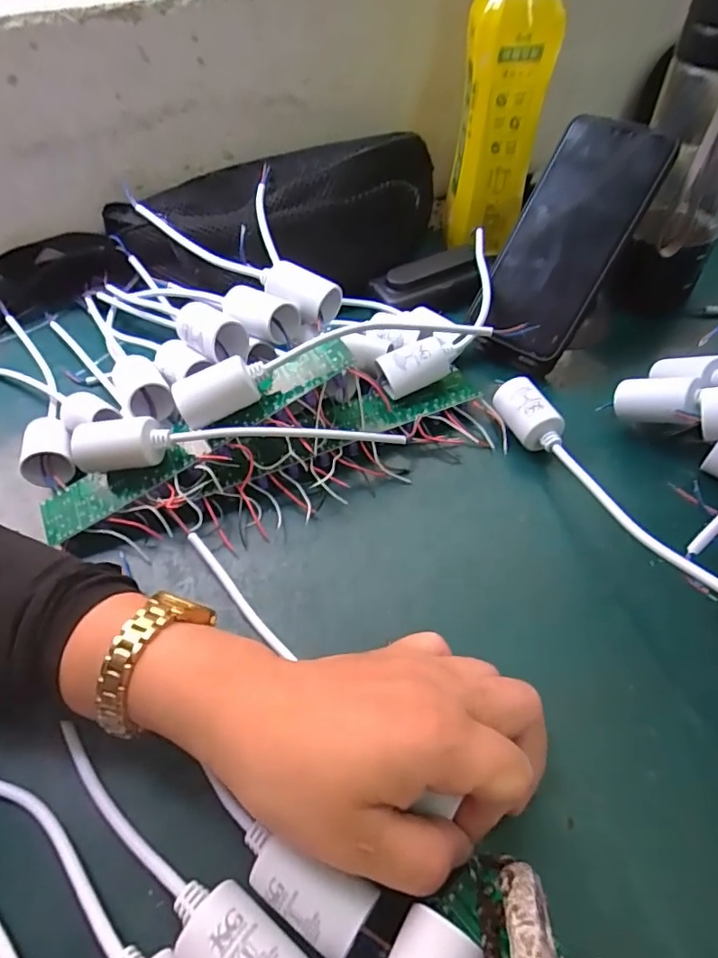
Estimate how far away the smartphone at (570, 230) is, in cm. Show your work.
Edges: (633, 123), (502, 356)
Real size across the view ≈ 17.8 cm
Size in pixels = √((633 − 502)² + (356 − 123)²) = 267 px
Focal length ≈ 530 px
Distance = focal length × real size ÷ size in pixels = 530 × 17.8 ÷ 267 = 35.3 cm
